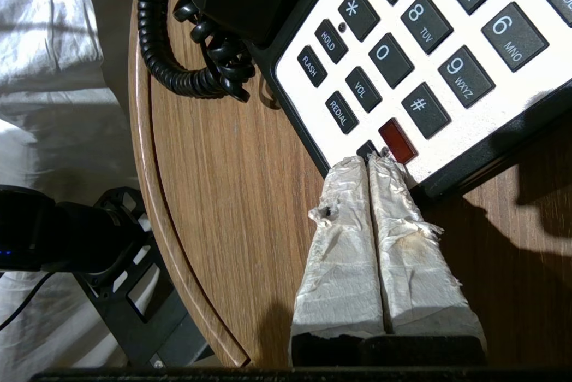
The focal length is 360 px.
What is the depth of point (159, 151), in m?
0.271
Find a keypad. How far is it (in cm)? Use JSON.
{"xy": [421, 51], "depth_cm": 10.8}
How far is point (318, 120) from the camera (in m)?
0.140
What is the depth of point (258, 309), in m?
0.224
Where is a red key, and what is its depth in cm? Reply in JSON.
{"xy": [398, 141], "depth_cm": 11.8}
